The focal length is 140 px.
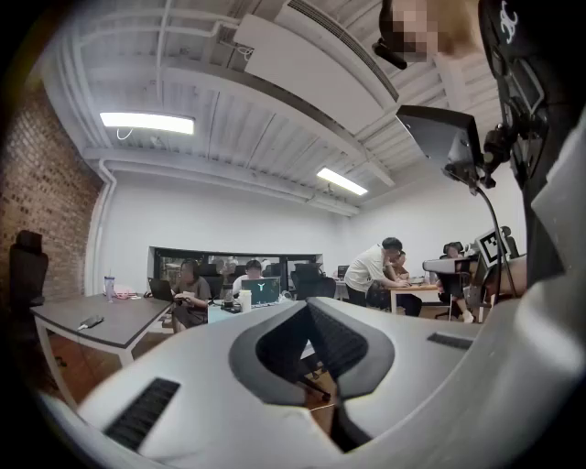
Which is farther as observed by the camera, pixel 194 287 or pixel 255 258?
pixel 255 258

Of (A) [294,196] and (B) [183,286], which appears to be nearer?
(B) [183,286]

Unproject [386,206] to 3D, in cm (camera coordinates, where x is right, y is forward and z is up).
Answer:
(209.8, 297.5, 62.9)

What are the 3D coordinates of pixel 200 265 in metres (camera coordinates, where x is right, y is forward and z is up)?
(-1.428, 1.716, -0.468)

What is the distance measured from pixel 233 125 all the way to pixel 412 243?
3.831 metres

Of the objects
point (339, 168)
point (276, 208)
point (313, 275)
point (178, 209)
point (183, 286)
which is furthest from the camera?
point (276, 208)

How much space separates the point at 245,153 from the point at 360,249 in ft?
11.032

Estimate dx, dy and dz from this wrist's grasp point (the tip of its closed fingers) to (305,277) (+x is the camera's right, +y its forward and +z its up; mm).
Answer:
(46, 1103, -348)

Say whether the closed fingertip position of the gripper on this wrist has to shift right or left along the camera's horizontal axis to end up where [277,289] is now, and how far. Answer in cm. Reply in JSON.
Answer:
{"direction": "left", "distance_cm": 21.0}

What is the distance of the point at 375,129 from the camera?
1619 mm

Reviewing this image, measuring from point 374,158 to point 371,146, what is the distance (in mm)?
298

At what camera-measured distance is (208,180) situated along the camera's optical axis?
1.803 m

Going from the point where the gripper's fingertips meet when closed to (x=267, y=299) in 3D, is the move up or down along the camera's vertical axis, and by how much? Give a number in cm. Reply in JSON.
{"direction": "down", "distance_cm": 55.8}

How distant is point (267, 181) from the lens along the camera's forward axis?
2144 millimetres

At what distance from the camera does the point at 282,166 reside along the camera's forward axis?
2463 millimetres

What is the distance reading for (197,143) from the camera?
5.386 feet

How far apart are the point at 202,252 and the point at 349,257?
11.212 ft

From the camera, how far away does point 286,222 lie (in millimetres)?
3066

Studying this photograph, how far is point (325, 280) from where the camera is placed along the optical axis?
40.49 inches

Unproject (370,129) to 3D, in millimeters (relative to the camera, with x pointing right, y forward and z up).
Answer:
(1048, 1633, 1527)

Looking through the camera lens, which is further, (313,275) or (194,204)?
(194,204)

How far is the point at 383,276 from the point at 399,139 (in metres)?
2.172

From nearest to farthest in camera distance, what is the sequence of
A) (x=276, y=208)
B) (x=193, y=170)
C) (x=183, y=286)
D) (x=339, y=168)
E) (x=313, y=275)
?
(x=313, y=275) < (x=183, y=286) < (x=193, y=170) < (x=339, y=168) < (x=276, y=208)

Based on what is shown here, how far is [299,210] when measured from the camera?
333.5 cm

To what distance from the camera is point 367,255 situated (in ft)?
5.380

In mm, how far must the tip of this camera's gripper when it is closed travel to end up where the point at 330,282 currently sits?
981

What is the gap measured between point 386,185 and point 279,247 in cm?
287.6
